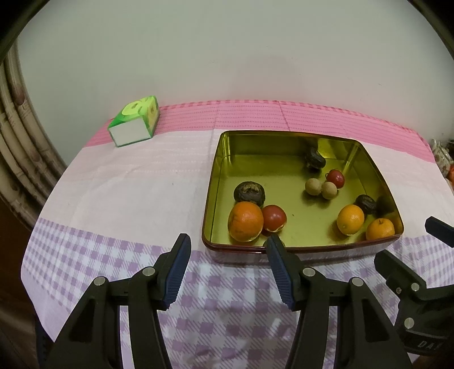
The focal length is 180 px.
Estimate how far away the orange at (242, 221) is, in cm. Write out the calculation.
Actual size ≈ 3.5 cm
Opposite edges: (227, 221), (263, 221)
Apparent size = 263 - 227 = 36 px
Distance = focal length · actual size / apparent size = 180 · 3.5 / 36 = 17.5 cm
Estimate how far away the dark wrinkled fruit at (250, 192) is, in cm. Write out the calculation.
Actual size ≈ 3.7 cm
Opposite edges: (234, 189), (264, 196)
Apparent size = √((264 - 234)² + (196 - 189)²) = 31 px
Distance = focal length · actual size / apparent size = 180 · 3.7 / 31 = 21.5 cm
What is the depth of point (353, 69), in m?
0.299
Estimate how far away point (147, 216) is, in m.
0.223
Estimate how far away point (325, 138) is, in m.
0.239
